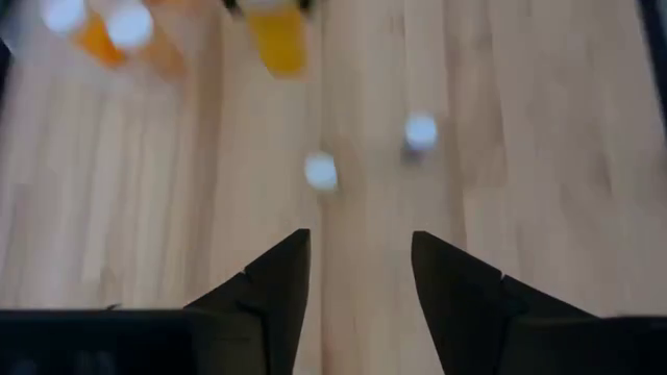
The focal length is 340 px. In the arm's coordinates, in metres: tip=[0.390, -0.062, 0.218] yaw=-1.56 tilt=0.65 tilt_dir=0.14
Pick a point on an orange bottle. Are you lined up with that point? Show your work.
Orange bottle: pixel (73, 21)
Where the gripper would land if lowered vertically: (371, 278)
Error right in the image ≈ -0.286 m
Error up in the image ≈ 0.246 m
Image right, in the arm's axes = (cos(yaw), sin(yaw)) = (cos(-1.56), sin(-1.56)) = (0.011, -1.000)
Image up, in the arm's axes = (-sin(yaw), cos(yaw)) = (1.000, 0.011)
Move = error right · image right + error up · image up = -0.286 · (0.011, -1.000) + 0.246 · (1.000, 0.011) = (0.243, 0.289) m
New position = tip + move = (0.390, -0.062) + (0.243, 0.289) = (0.633, 0.227) m
Distance to move = √(0.243² + 0.289²) = 0.378 m
Lined up (within 0.02 m)? 0.378 ≥ 0.02, so no
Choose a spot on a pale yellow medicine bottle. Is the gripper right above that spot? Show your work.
Pale yellow medicine bottle: pixel (138, 35)
Where the gripper would land if lowered vertically: (371, 278)
Error right in the image ≈ -0.215 m
Error up in the image ≈ 0.224 m
Image right, in the arm's axes = (cos(yaw), sin(yaw)) = (cos(-1.56), sin(-1.56)) = (0.011, -1.000)
Image up, in the arm's axes = (-sin(yaw), cos(yaw)) = (1.000, 0.011)
Move = error right · image right + error up · image up = -0.215 · (0.011, -1.000) + 0.224 · (1.000, 0.011) = (0.222, 0.217) m
New position = tip + move = (0.390, -0.062) + (0.222, 0.217) = (0.612, 0.155) m
Distance to move = √(0.222² + 0.217²) = 0.310 m
Lined up (within 0.02 m)? 0.310 ≥ 0.02, so no
